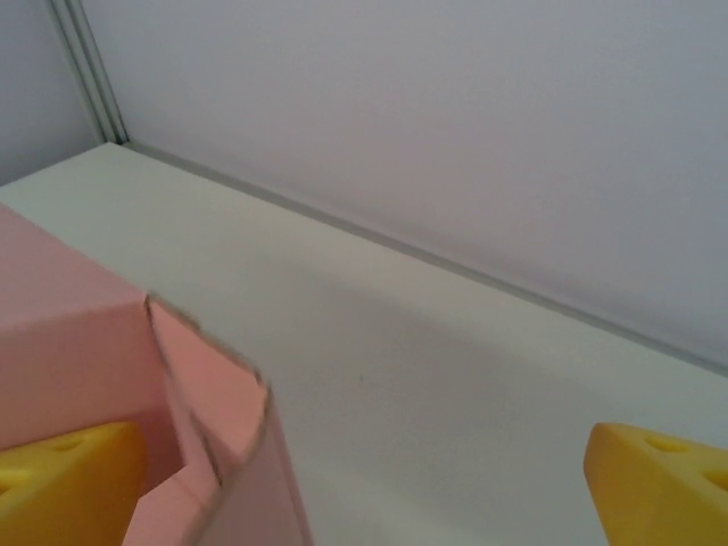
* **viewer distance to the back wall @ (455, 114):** 0.426 meters
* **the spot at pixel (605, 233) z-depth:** 0.416 meters
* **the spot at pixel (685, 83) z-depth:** 0.317 meters
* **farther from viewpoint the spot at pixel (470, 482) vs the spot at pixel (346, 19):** The spot at pixel (346, 19)
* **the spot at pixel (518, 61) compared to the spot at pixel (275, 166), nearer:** The spot at pixel (518, 61)
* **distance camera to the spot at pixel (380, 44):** 0.425 meters
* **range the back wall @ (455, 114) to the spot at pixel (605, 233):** 0.182 meters
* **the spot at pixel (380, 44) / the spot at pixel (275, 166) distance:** 0.242 meters
